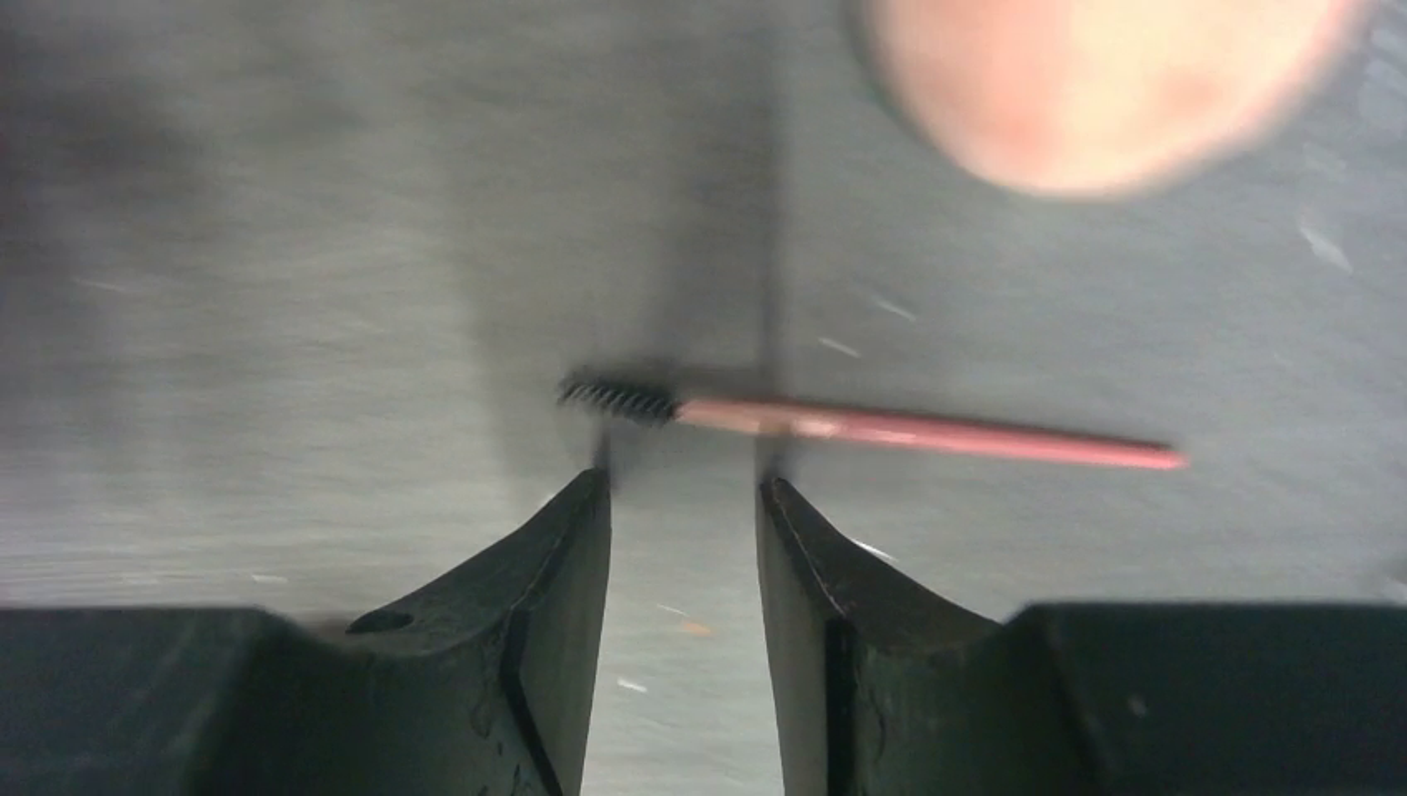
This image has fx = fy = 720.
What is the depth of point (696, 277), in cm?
12.4
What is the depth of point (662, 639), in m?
0.178
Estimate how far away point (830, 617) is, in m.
0.076
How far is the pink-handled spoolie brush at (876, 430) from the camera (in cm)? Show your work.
Physical size ≈ 12.2 cm
Edges: (559, 392), (1182, 467)
Size in the image = sqrt((1182 - 559)^2 + (467 - 392)^2) = 627 px
Depth = focal length * physical size / size in the image = 720 * 12.2 / 627 = 14.0 cm
